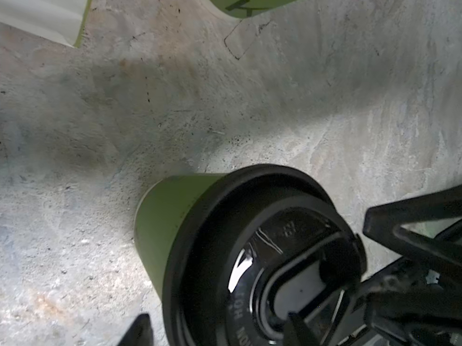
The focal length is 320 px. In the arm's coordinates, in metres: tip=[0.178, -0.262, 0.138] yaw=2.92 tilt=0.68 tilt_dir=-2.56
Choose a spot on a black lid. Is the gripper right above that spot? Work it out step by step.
Black lid: at (262, 278)
Where the gripper would land: (200, 306)
Error right in the image ~ 0.021 m
Error up in the image ~ 0.007 m
Image right, in the arm's axes = (cos(yaw), sin(yaw)) = (cos(2.92), sin(2.92)) = (-0.976, 0.220)
Image up, in the arm's axes = (-sin(yaw), cos(yaw)) = (-0.220, -0.976)
Move = error right * image right + error up * image up = 0.021 * (-0.976, 0.220) + 0.007 * (-0.220, -0.976) = (-0.022, -0.002) m
Target = tip + move = (0.178, -0.262) + (-0.022, -0.002) = (0.156, -0.264) m
Length of the move = sqrt((-0.022)**2 + (-0.002)**2) = 0.022 m
Lined up (within 0.02 m)? 0.022 >= 0.02, so no
